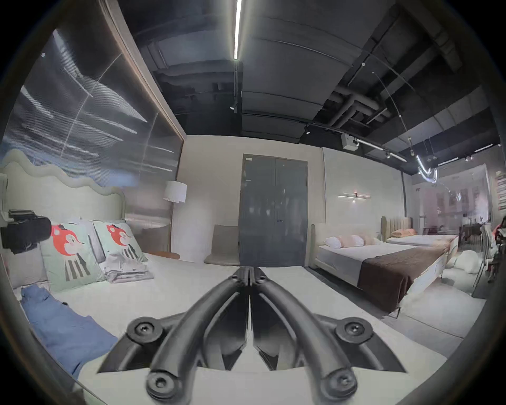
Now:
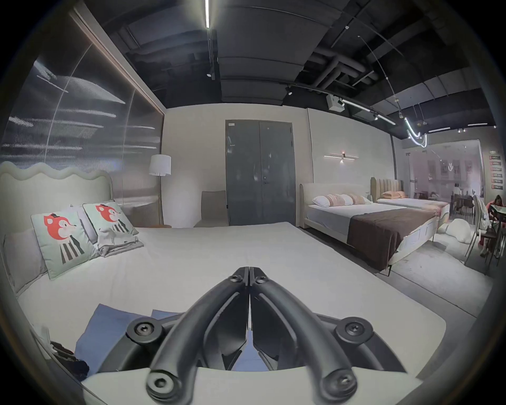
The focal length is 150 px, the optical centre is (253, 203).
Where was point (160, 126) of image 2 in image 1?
[179, 151]
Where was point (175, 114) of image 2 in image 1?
[195, 141]
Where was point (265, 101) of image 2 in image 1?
[283, 138]
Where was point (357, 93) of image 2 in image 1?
[371, 131]
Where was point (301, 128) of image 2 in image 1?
[315, 167]
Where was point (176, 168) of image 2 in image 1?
[190, 196]
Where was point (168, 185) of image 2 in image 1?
[180, 212]
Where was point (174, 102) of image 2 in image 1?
[195, 130]
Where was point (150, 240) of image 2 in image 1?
[159, 270]
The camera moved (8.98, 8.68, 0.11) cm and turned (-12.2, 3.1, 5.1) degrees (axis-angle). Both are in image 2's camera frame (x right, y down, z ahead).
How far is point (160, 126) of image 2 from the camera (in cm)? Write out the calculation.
Match in image 1: (179, 151)
Lens distortion: too large to triangulate
Depth ~ 250.5 cm
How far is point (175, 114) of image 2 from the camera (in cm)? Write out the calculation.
Match in image 1: (195, 141)
Lens distortion: too large to triangulate
Depth ~ 261.7 cm
